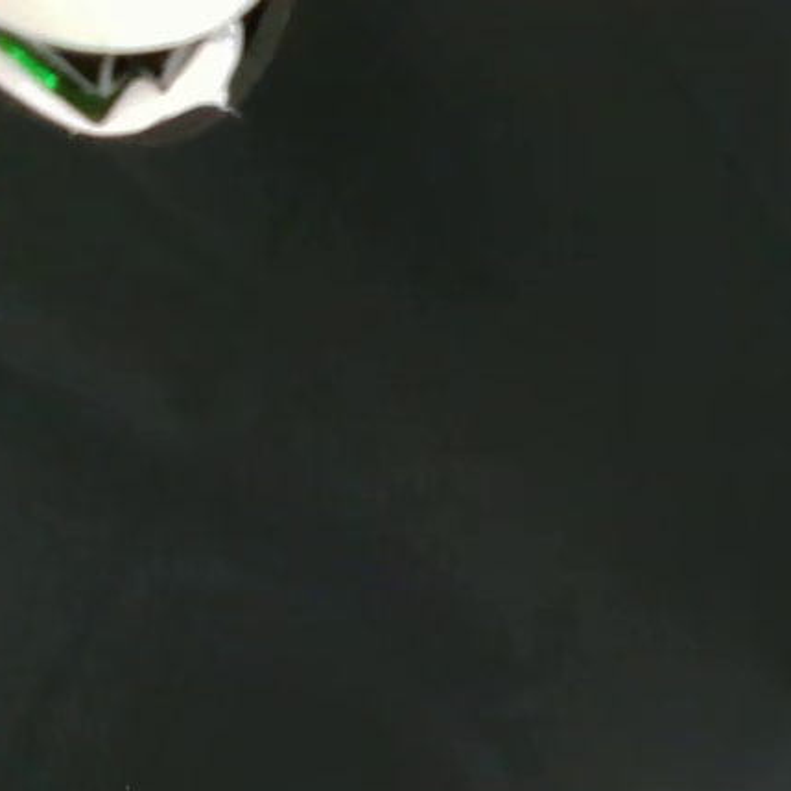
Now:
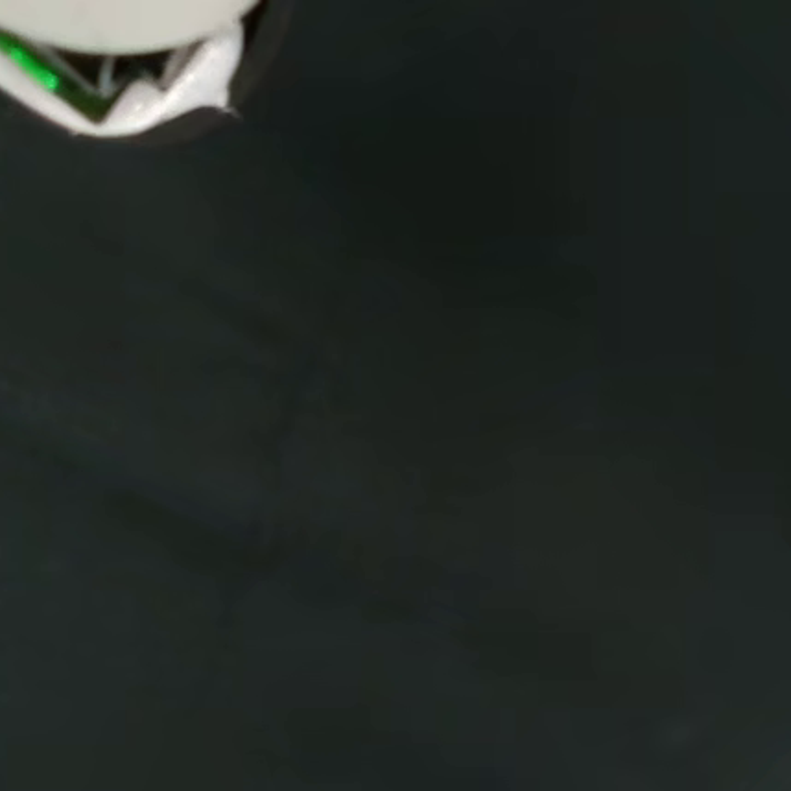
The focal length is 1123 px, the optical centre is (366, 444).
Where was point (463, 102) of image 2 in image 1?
[425, 66]
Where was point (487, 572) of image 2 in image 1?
[379, 531]
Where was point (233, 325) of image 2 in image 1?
[176, 249]
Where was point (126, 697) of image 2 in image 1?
[22, 605]
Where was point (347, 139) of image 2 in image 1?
[311, 81]
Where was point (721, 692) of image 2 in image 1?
[566, 671]
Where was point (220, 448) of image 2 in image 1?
[147, 372]
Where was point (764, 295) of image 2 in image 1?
[661, 307]
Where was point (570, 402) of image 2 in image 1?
[477, 380]
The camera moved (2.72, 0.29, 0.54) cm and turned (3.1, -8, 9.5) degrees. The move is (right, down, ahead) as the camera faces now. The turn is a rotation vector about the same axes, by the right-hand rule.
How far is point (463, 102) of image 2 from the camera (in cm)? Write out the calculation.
Same point in image 1: (425, 66)
Lens distortion: small
With the camera's turn undone = (425, 66) rotated by (-3.1, 8, -9.5) degrees = (523, 110)
Disparity in x = 523 - 463 = 60 px
Pixels from centre = 523 - 366 = 157 px
Depth = (focal length · move right - pixels from centre · move ahead) / disparity = (1123 · 2.72 - 157 · 0.54) / 60 = (3054.56 - 84.78) / 60 = 2969.78 / 60 = 49.5 cm
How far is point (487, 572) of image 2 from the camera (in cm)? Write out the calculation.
Same point in image 1: (379, 531)
Lens distortion: small
With the camera's turn undone = (379, 531) rotated by (-3.1, 8, -9.5) degrees = (557, 577)
Disparity in x = 557 - 487 = 70 px
Pixels from centre = 557 - 366 = 191 px
Depth = (focal length · move right - pixels from centre · move ahead) / disparity = (1123 · 2.72 - 191 · 0.54) / 70 = (3054.56 - 103.14) / 70 = 2951.42 / 70 = 42.2 cm
